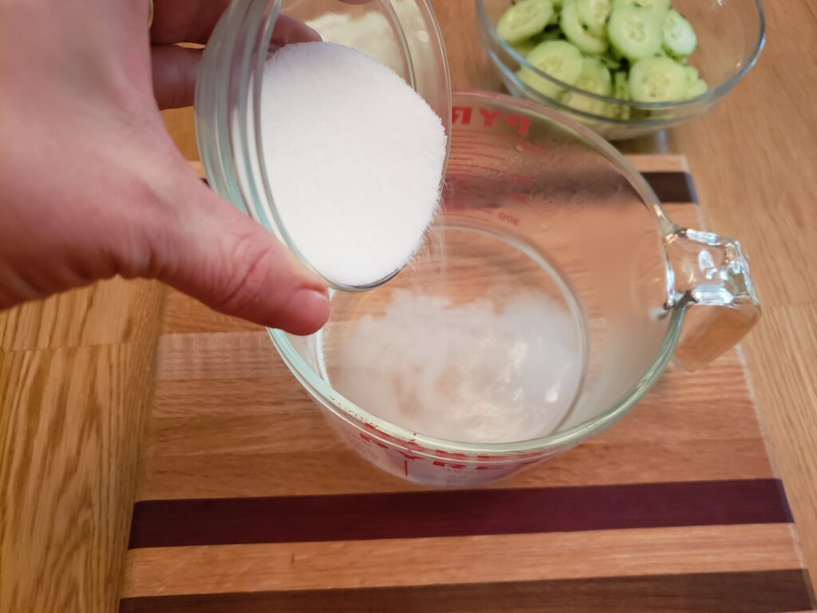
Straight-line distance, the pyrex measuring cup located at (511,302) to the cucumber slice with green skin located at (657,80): 156 mm.
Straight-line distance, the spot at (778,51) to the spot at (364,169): 367 mm.
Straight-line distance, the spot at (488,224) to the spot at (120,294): 188 mm.
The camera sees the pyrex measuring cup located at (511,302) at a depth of 484 mm.
